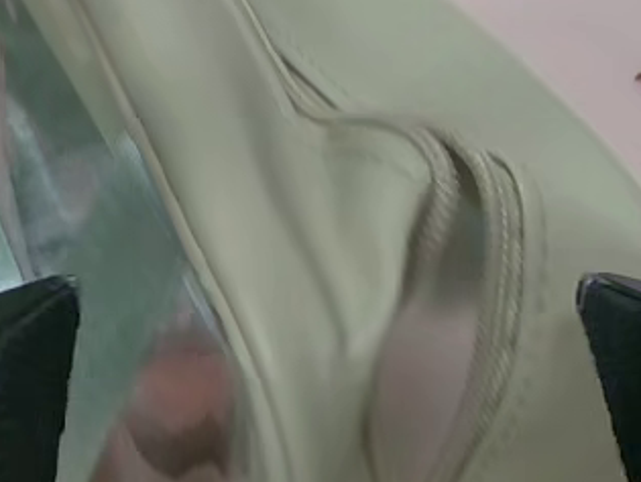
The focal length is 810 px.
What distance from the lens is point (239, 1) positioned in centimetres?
13.3

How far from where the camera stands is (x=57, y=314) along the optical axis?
0.089 metres

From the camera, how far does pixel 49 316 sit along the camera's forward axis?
0.087 m

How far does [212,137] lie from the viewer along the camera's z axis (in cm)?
11.3

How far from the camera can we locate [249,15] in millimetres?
133

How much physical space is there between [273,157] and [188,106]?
0.015 metres

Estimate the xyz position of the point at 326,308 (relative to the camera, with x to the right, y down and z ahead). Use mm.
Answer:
(1, 8, 100)

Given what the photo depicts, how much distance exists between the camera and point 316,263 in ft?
0.339

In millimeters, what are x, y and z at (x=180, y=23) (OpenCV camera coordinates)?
(-22, -35, 125)

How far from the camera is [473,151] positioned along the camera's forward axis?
0.112 meters

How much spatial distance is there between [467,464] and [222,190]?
4.8 centimetres

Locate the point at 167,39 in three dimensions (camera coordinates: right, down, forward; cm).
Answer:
(-2.4, -3.1, 12.2)

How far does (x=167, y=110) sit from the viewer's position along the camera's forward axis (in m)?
0.115

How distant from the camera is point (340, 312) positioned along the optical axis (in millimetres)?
100

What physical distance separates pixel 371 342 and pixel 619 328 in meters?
0.028

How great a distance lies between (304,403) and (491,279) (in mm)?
30
